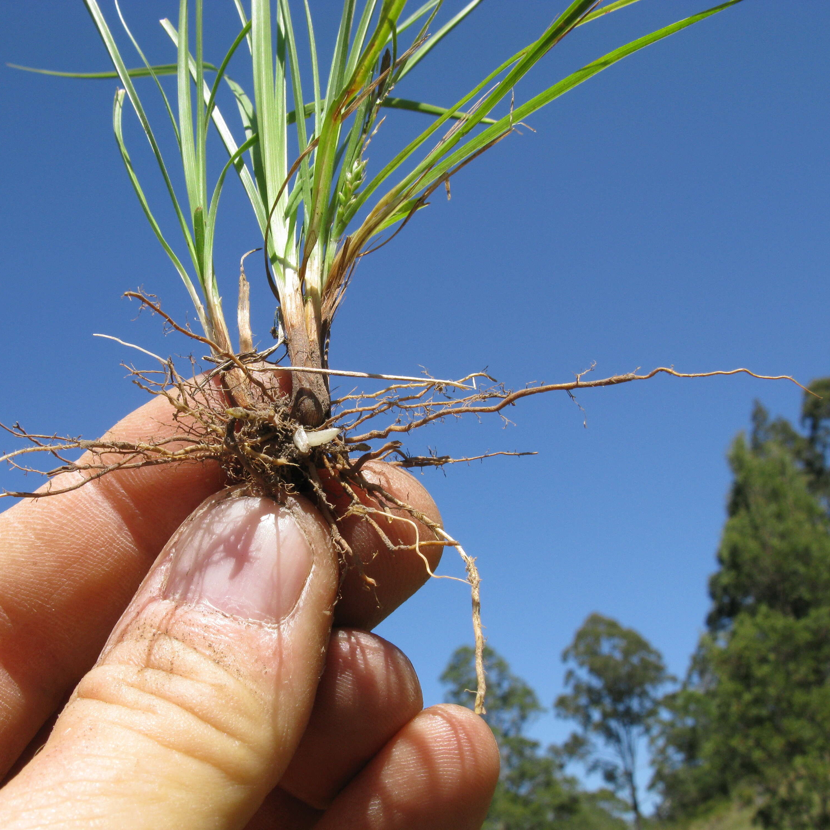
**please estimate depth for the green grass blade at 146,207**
About 3.3 in from the camera.

